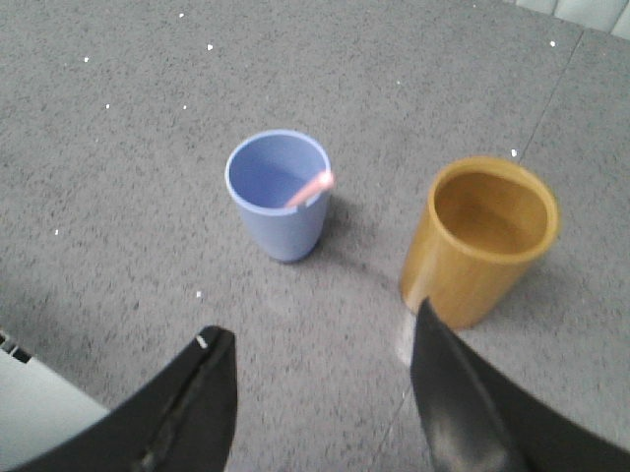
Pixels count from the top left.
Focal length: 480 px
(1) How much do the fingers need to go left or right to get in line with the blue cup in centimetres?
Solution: 3.6 cm left
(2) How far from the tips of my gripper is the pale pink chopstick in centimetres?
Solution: 16.9 cm
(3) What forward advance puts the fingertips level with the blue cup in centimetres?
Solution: 28.8 cm
